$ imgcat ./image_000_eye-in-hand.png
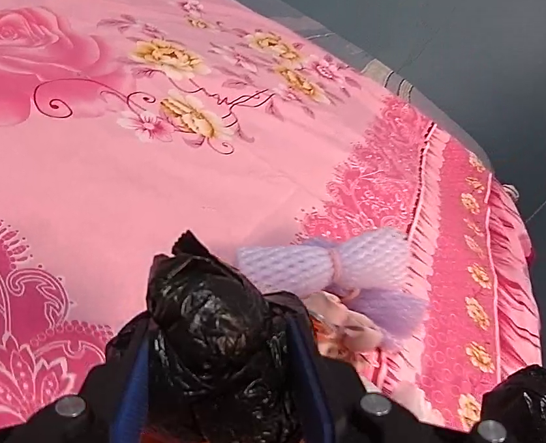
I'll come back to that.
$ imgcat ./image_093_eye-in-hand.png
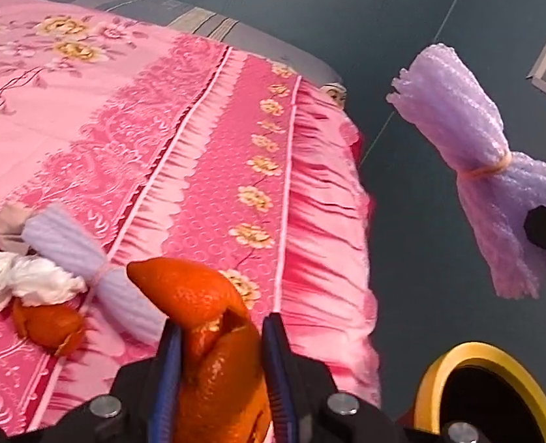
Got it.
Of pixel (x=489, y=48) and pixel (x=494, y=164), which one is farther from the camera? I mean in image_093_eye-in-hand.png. Pixel (x=489, y=48)
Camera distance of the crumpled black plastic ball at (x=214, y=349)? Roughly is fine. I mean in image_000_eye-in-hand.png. 10 cm
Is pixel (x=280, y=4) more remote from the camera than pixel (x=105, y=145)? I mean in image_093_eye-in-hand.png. Yep
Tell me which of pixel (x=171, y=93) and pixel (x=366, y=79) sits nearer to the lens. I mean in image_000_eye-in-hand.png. Pixel (x=171, y=93)
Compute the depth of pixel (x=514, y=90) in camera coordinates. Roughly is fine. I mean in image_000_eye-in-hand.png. 140 cm
